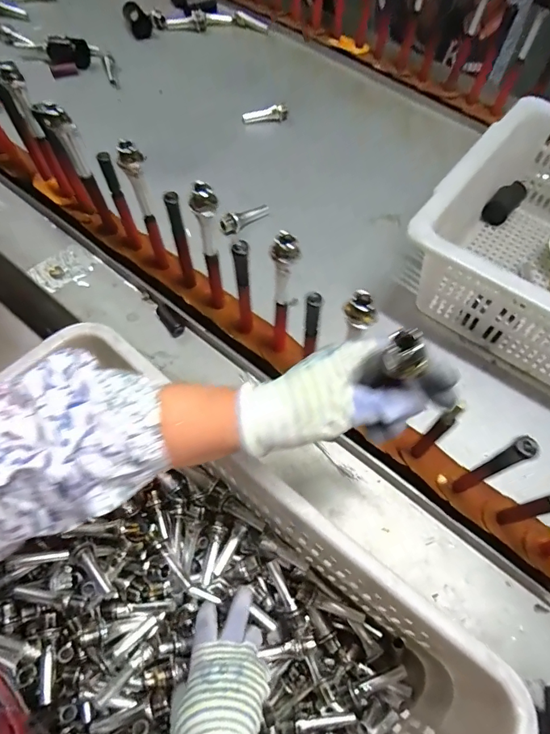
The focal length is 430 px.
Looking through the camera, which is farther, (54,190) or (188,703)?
(54,190)

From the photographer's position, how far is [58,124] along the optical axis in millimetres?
498

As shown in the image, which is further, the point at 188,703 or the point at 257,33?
the point at 257,33

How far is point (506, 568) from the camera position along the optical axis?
42.9cm

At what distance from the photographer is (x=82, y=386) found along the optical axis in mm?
270

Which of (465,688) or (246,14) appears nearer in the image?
(465,688)

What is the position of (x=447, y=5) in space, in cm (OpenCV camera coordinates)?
(34.0, -69.9, 88.5)

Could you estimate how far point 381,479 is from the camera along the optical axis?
0.478 m

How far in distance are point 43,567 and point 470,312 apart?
618 millimetres

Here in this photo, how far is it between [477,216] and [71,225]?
0.634 metres

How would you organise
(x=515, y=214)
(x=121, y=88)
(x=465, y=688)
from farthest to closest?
1. (x=121, y=88)
2. (x=515, y=214)
3. (x=465, y=688)

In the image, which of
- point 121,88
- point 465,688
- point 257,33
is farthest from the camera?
point 257,33

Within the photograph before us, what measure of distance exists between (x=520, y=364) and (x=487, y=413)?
0.087m

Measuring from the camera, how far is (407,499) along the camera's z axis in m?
0.462

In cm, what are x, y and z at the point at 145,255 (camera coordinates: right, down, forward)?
(-18.5, -15.5, 63.4)

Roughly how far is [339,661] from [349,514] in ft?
0.604

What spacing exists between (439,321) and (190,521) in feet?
1.408

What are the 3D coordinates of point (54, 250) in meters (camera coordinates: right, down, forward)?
(-0.326, -0.168, 0.662)

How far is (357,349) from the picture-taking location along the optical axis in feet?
0.928

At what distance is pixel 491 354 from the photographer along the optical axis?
57.6 centimetres

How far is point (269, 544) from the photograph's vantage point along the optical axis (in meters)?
0.501

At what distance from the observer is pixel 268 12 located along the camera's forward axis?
1063 mm

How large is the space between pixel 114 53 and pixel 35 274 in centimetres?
63.3
